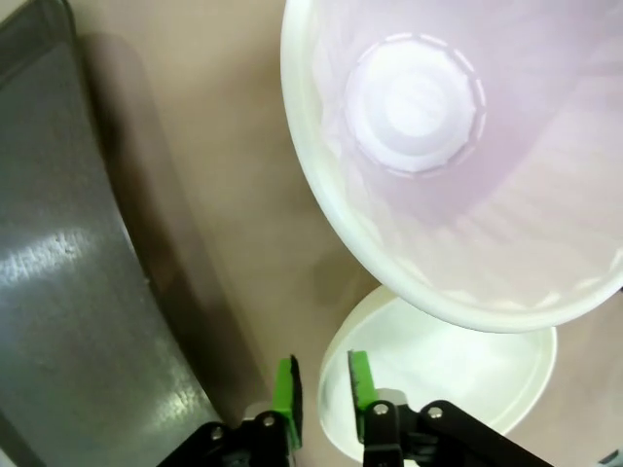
Q: How far does the surface at <177, 98> lie from the point of view of this shot?
A: 39.5 centimeters
B: 66.5 centimeters
C: 13.9 centimeters
D: 23.5 centimeters
A: C
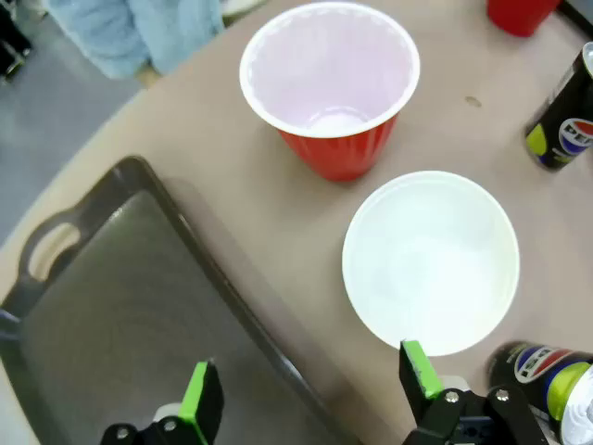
Q: How far does the surface at <319, 192> lie from the point of view of this shot?
A: 38.5 centimeters
B: 25.7 centimeters
A: B
